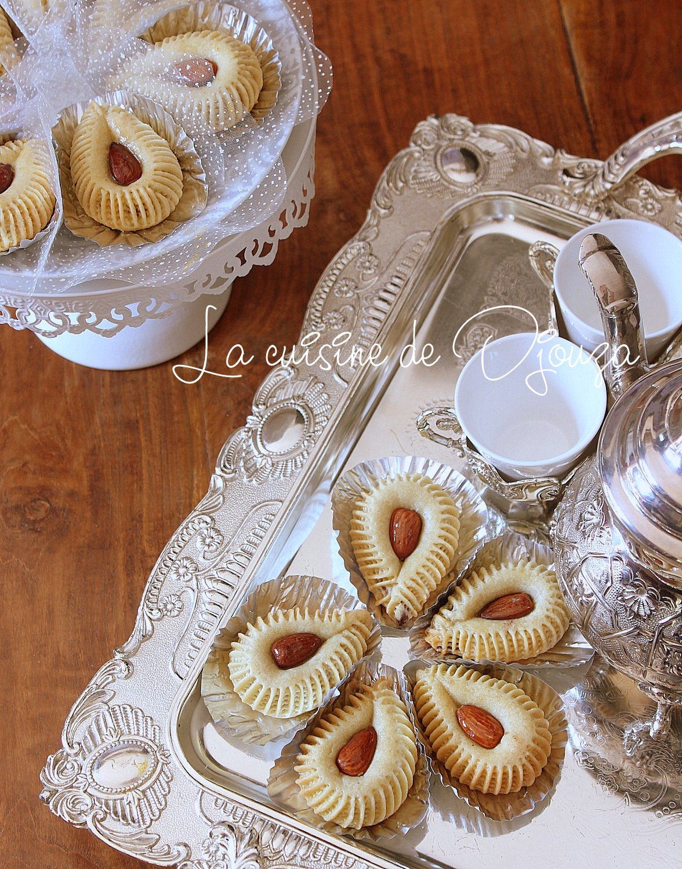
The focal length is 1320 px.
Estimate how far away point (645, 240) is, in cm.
58.1
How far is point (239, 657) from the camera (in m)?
0.520
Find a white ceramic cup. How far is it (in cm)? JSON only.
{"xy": [530, 403], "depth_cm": 57.2}
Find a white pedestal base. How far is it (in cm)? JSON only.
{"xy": [144, 337], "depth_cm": 60.2}
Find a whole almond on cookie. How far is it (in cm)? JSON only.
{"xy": [508, 606], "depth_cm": 52.5}
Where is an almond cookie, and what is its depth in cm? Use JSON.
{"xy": [403, 541], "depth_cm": 53.8}
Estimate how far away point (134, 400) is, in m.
0.626
